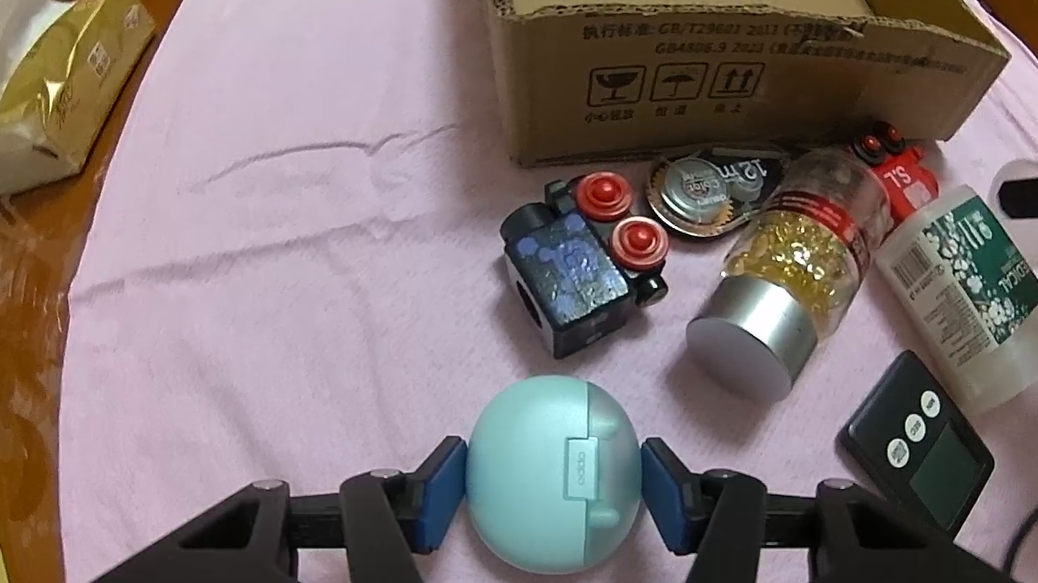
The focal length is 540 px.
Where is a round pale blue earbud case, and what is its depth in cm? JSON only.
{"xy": [553, 474], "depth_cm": 13.3}
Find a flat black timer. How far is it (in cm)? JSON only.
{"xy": [918, 450], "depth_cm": 16.2}
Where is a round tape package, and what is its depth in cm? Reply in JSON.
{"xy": [713, 188], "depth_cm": 19.7}
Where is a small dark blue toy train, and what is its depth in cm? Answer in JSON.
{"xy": [573, 269], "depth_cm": 16.3}
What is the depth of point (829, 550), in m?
0.07
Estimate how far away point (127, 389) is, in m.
0.16
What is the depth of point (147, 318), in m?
0.18
